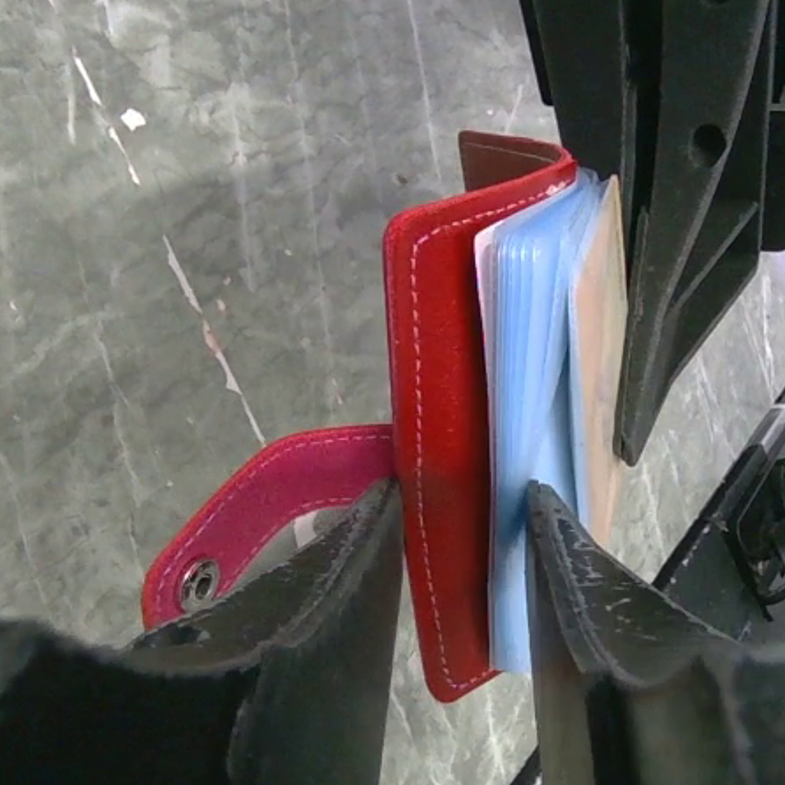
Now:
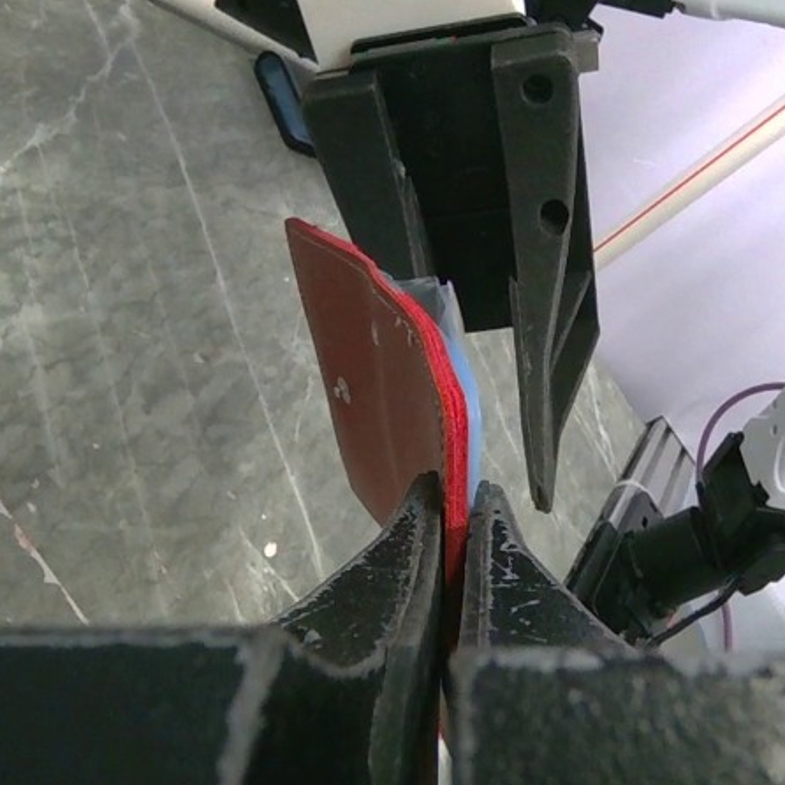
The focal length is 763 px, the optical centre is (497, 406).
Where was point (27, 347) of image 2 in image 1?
[232, 130]
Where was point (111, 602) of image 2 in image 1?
[286, 424]
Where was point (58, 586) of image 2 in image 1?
[239, 395]
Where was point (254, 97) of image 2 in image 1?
out of view
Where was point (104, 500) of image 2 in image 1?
[290, 313]
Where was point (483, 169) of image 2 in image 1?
moved
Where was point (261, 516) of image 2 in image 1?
hidden
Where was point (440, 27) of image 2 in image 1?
out of view
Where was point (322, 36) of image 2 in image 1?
out of view
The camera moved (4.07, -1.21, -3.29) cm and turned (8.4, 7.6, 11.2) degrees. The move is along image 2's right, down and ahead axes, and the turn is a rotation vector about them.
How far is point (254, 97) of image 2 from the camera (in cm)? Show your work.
Match in image 1: out of view, so can't triangulate
Estimated depth ≈ 50.3 cm
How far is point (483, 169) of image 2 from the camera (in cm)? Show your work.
Match in image 1: it moved, so can't triangulate
Estimated depth ≈ 21.3 cm
